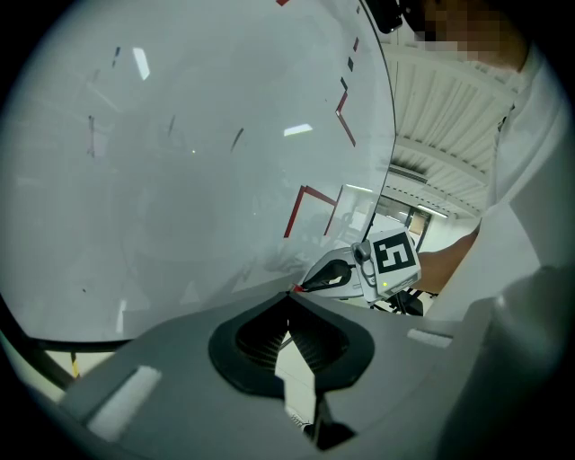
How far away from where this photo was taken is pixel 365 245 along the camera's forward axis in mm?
198

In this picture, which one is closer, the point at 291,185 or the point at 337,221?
the point at 291,185

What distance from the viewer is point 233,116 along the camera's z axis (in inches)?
3.48

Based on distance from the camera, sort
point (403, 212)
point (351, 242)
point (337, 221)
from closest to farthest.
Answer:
1. point (337, 221)
2. point (351, 242)
3. point (403, 212)

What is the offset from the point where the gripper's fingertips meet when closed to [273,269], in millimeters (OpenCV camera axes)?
(-31, 13, 105)

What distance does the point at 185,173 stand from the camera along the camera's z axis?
0.274 ft

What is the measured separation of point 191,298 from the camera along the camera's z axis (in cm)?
12.2

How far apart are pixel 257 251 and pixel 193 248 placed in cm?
7.9

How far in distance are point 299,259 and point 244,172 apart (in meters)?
0.198

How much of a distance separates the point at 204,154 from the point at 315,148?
149 millimetres

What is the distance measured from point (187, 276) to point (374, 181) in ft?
2.165

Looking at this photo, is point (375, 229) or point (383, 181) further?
point (375, 229)

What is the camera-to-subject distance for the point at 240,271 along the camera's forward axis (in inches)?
6.42

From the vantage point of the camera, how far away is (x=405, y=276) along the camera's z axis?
135 mm

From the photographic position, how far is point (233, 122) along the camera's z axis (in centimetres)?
9.1

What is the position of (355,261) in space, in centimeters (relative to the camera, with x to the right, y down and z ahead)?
(11.8, 5.8, 21.9)

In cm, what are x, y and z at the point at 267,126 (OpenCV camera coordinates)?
(-2.0, -10.1, 11.4)

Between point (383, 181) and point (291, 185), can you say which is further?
point (383, 181)

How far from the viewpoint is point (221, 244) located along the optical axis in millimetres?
130

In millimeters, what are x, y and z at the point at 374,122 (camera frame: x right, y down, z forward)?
(260, -320, 305)

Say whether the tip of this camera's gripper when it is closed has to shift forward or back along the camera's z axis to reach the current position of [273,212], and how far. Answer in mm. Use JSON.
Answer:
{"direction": "forward", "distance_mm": 57}

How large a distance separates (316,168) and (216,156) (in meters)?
0.147

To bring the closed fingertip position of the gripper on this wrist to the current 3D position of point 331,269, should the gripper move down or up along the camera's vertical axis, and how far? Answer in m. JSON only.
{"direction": "down", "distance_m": 0.025}

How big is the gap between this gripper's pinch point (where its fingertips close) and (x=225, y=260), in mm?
84

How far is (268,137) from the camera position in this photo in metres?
0.120

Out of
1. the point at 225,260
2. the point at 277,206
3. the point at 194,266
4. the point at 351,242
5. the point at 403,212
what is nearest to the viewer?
the point at 194,266

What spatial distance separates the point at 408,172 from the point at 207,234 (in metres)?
3.782
